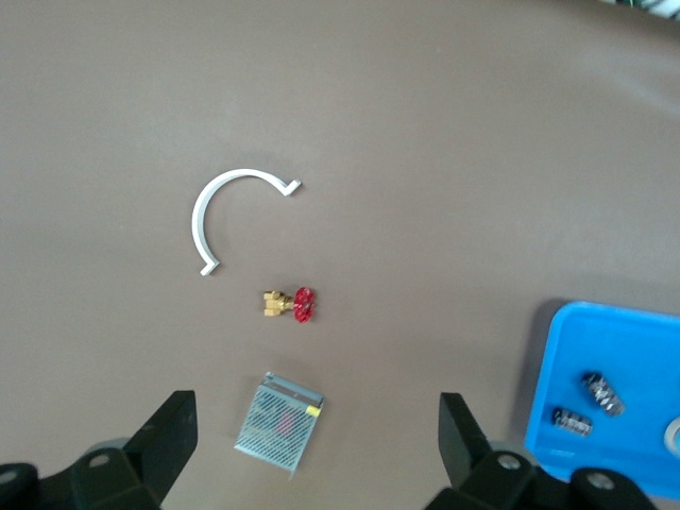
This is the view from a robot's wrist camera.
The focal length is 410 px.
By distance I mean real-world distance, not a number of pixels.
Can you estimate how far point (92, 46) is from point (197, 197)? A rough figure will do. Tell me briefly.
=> ~27 centimeters
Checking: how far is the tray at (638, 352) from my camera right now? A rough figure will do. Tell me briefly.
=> I'd estimate 61 centimeters.
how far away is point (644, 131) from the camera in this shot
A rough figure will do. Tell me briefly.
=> 58 centimeters, roughly.
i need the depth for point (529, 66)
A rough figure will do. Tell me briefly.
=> About 58 centimeters.
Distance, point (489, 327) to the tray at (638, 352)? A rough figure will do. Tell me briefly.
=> Just about 22 centimeters.
